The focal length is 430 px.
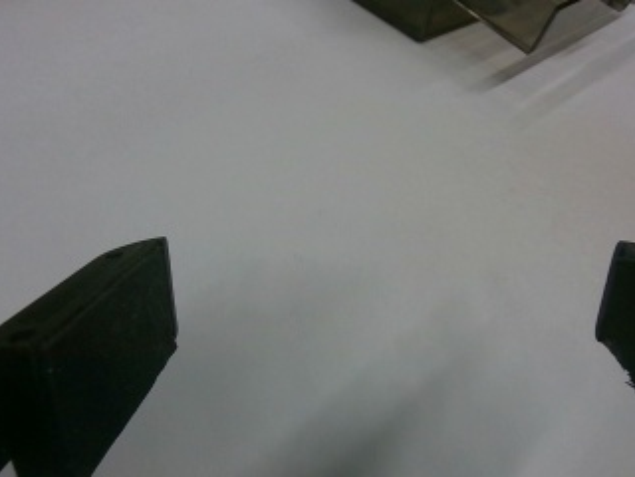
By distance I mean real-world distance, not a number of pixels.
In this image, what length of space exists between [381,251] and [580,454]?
0.342 ft

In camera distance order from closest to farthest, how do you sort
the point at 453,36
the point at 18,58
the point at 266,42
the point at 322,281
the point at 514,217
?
the point at 322,281 → the point at 514,217 → the point at 18,58 → the point at 266,42 → the point at 453,36

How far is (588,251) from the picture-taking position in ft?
0.659

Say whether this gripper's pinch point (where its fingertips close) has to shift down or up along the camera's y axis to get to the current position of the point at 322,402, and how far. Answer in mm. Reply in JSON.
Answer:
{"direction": "down", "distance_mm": 49}

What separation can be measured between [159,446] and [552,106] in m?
0.293

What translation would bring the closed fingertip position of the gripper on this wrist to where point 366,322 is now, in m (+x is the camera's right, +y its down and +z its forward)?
(0.002, 0.026, 0.055)

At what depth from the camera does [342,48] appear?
29.1cm

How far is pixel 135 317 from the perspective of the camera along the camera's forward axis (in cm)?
7.9

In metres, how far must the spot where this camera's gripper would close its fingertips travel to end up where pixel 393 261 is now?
0.076

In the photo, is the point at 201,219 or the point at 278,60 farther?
the point at 278,60

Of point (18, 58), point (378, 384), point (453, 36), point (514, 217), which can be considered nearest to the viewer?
point (378, 384)

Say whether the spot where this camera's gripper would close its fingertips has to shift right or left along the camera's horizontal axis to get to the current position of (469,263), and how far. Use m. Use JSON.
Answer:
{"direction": "right", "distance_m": 0.051}

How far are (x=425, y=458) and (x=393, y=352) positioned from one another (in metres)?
0.037

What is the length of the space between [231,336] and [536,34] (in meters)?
0.244

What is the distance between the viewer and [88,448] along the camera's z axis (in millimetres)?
67

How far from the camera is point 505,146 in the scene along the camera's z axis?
0.803 feet

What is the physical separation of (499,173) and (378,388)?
141 mm

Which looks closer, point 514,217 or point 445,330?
point 445,330

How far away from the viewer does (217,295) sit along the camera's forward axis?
0.168m

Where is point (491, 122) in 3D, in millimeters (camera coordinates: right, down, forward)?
(107, -72, 258)

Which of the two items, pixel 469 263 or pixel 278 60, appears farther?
pixel 278 60

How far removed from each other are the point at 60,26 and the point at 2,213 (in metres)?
0.149

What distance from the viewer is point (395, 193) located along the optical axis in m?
0.211

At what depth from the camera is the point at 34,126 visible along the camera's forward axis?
8.43 inches

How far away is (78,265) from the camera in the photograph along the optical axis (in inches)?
6.68

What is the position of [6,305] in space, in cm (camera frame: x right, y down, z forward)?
(-11.0, 2.4, 15.8)

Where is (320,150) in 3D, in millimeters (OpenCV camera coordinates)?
(2, -46, 225)
